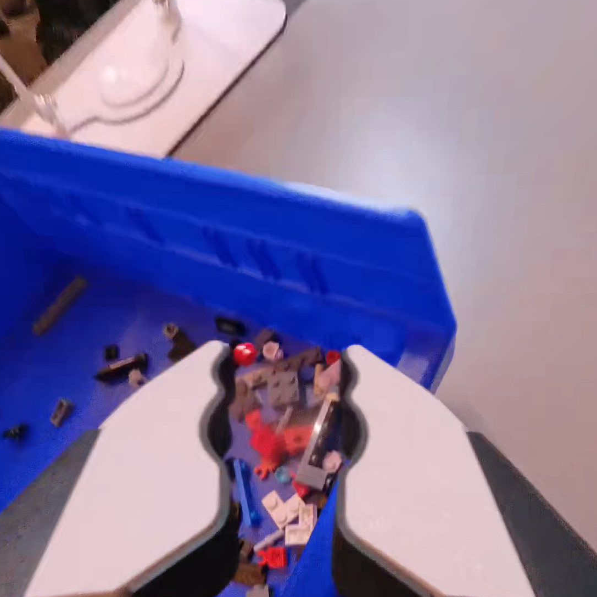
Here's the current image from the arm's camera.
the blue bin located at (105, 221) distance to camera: 0.241 m
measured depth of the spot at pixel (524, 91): 0.282 m
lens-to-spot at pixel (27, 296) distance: 0.314 m
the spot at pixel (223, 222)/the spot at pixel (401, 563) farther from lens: the spot at pixel (223, 222)
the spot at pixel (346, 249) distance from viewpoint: 0.157 m
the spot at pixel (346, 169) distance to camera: 0.293 m
